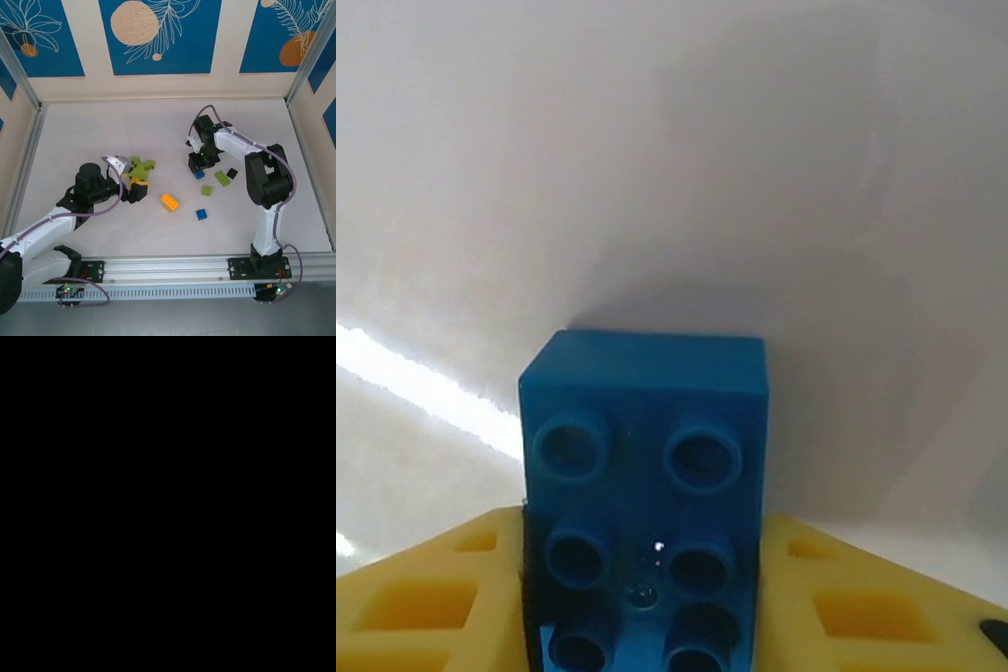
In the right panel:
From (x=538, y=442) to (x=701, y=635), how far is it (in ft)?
0.11

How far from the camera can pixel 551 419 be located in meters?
0.08

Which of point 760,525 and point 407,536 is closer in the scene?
point 760,525

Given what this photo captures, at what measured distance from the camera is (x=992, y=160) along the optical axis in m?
0.08

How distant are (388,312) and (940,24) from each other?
3.50 inches

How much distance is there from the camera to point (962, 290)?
0.288ft

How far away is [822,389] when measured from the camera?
0.312 ft

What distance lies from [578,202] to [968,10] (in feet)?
0.18

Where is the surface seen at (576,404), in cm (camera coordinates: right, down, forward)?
(-1.2, 0.8, 7.7)

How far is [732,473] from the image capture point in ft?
0.24

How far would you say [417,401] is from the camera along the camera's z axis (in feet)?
0.34

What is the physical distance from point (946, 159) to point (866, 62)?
0.02 metres

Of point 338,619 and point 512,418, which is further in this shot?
point 512,418

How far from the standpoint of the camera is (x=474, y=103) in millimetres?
87

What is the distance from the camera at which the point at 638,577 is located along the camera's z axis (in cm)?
8.3

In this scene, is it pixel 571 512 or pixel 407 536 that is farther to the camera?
pixel 407 536

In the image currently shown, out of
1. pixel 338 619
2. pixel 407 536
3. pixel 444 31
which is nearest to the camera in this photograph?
pixel 338 619

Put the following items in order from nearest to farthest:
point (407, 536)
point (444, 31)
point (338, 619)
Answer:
point (338, 619), point (444, 31), point (407, 536)

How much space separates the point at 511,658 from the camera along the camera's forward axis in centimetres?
6.3

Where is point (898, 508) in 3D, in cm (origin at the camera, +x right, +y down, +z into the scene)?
(3.5, 2.7, 10.0)

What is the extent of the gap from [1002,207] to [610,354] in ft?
0.18

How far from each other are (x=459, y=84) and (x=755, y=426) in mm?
62

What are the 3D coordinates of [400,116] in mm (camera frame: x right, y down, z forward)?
(-40, -32, 89)
